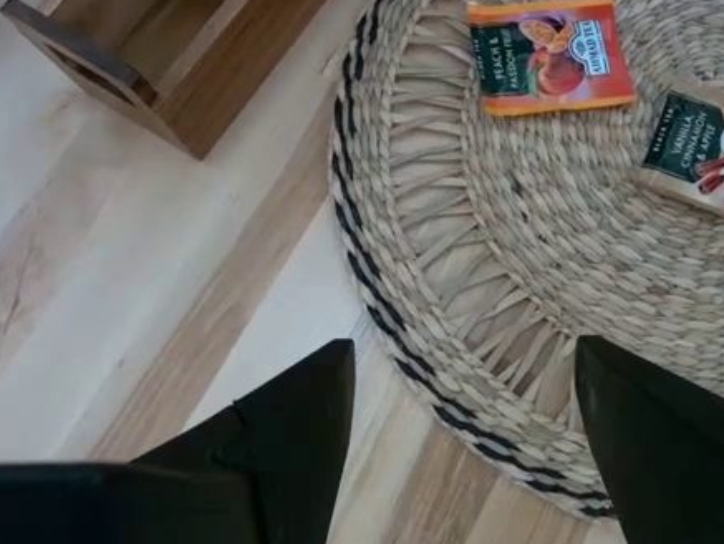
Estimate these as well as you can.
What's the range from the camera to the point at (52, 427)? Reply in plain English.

0.251m.

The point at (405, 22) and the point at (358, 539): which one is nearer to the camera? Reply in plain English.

The closer one is the point at (358, 539).

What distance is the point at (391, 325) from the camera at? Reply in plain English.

The point at (391, 325) sits about 0.242m away.

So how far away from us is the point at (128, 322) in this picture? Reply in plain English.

That's 0.259m.

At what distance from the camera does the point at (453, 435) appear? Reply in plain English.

Close to 0.231m.

